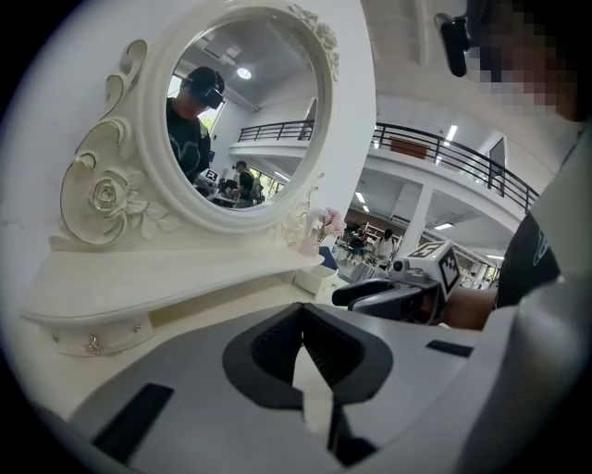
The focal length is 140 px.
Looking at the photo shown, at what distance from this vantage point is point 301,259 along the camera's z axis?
0.467 m

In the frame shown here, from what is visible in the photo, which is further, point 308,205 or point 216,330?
point 308,205

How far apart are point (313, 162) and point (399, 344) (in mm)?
523

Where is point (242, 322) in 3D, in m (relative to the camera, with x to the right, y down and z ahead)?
(-0.033, 0.052, 0.073)

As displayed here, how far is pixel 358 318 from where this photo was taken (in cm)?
7.7

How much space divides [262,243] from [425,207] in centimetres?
297.9

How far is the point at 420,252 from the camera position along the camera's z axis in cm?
18.9

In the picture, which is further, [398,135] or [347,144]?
[398,135]

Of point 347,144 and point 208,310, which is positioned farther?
point 347,144

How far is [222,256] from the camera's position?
29.9cm

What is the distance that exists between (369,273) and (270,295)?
293.8cm

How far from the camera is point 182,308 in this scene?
21.0 cm

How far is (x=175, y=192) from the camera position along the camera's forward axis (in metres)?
0.183

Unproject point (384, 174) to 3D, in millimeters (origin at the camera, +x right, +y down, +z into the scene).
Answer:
(1879, -1347, 2634)

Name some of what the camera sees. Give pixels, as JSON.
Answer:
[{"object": "oval mirror", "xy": [240, 111]}]

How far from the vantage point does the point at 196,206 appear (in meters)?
0.224

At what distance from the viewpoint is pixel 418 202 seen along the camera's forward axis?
2.107 m

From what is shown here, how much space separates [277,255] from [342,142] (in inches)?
24.76
